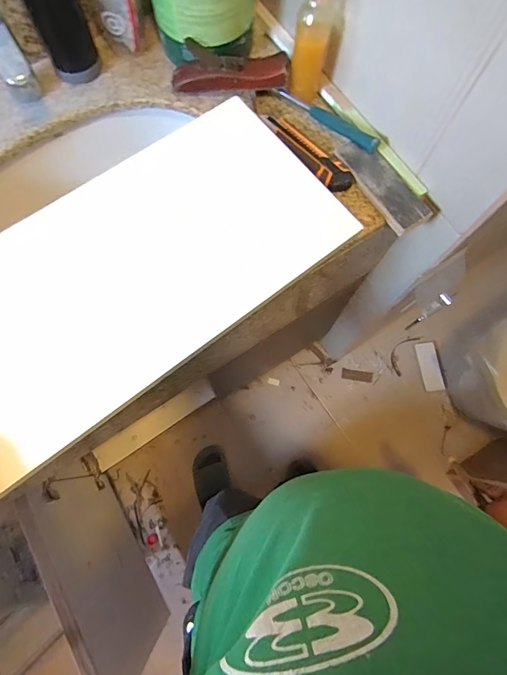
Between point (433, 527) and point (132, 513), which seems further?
point (132, 513)

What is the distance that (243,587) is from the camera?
28.9 cm

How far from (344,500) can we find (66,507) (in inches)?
30.63

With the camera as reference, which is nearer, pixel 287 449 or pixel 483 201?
pixel 483 201

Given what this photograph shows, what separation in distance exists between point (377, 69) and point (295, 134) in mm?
146

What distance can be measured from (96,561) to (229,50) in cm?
105.1

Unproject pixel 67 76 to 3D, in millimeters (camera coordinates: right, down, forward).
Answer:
(-317, -445, 653)

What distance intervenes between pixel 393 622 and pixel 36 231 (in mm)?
659

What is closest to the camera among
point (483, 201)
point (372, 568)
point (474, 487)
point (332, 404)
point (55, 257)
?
point (372, 568)

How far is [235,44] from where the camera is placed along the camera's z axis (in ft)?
2.12

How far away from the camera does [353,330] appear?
1120mm

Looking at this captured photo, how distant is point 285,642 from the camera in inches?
7.90

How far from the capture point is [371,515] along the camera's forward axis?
292 mm

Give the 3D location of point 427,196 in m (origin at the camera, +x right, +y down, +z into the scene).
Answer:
(0.278, -0.225, 0.613)

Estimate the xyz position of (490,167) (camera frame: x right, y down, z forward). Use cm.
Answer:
(30.6, -21.9, 49.6)

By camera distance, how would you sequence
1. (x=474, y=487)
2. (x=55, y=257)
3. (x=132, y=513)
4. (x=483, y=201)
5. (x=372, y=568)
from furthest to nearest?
1. (x=132, y=513)
2. (x=474, y=487)
3. (x=55, y=257)
4. (x=483, y=201)
5. (x=372, y=568)

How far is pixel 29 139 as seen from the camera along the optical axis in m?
0.64

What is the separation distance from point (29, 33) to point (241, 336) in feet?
2.01

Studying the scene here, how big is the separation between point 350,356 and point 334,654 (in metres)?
1.29

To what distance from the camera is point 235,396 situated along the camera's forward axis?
1.36m

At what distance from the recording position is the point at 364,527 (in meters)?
0.28

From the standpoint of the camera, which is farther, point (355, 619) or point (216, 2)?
point (216, 2)

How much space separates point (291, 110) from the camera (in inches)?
25.90
